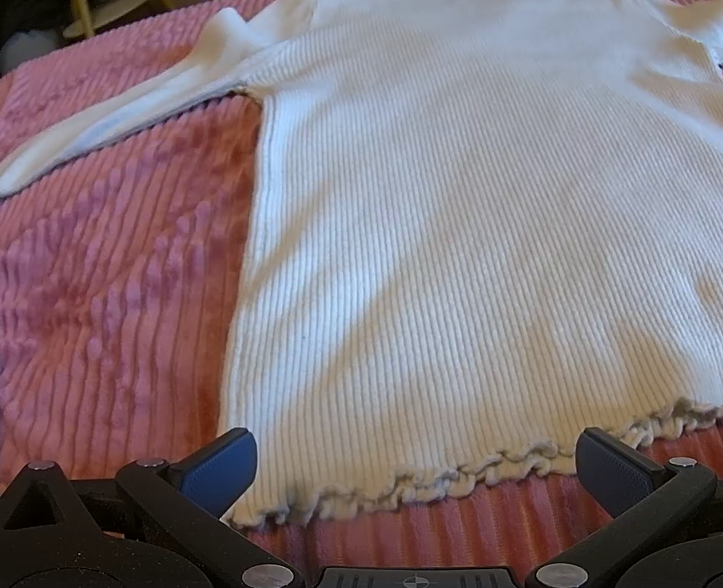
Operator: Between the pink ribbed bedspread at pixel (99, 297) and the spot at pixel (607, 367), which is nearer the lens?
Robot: spot at pixel (607, 367)
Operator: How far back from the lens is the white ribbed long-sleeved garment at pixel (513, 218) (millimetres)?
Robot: 302
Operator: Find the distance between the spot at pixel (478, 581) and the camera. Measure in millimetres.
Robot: 59
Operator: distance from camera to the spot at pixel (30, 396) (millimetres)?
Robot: 302
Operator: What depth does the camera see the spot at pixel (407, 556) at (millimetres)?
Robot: 210
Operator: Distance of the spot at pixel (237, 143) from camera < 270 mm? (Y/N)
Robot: N.
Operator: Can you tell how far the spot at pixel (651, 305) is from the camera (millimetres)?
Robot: 253
